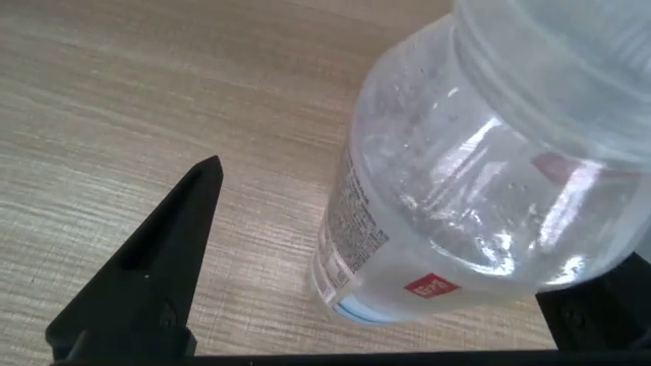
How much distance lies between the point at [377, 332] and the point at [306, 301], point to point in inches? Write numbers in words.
two inches
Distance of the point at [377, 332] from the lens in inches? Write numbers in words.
eight inches
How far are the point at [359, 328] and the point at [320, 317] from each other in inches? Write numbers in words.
one inch
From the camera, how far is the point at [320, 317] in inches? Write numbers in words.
eight inches
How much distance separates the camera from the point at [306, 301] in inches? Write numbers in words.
eight inches
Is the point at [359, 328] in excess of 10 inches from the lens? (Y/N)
N
